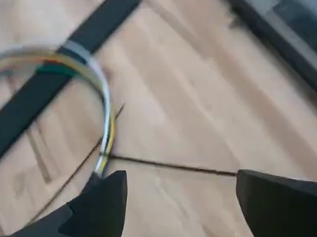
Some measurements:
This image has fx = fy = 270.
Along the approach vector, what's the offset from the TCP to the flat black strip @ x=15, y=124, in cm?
25.1 cm.
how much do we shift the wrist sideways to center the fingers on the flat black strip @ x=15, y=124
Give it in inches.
8.1 in left, more or less.
